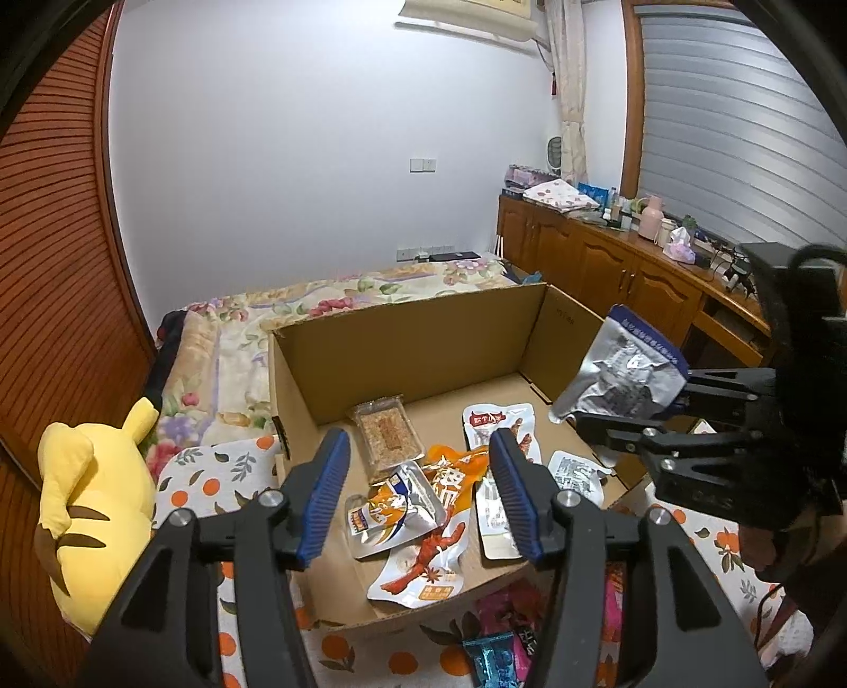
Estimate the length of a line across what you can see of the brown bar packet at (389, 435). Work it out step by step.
Real size ≈ 5.0 cm
Endpoints: (364, 444), (413, 428)
Size in the image = √((413 − 364)² + (444 − 428)²) = 52 px
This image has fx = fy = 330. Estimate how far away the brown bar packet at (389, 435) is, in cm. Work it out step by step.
Depth = focal length × real size / size in the image = 330 × 5.0 / 52 = 31.7 cm
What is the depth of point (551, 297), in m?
0.352
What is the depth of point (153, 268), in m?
1.469
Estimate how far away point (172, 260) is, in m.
1.511
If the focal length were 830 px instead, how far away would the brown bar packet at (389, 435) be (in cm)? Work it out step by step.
Depth = focal length × real size / size in the image = 830 × 5.0 / 52 = 79.8 cm
